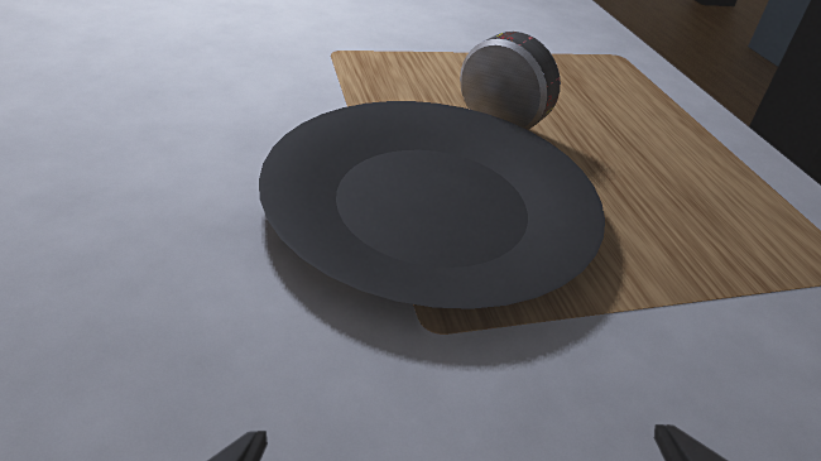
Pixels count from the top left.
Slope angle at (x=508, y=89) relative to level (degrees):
90
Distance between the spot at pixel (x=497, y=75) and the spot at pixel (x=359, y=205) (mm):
176
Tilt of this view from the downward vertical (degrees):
51
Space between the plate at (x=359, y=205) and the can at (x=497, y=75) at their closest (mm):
5
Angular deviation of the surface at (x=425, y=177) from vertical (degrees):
90
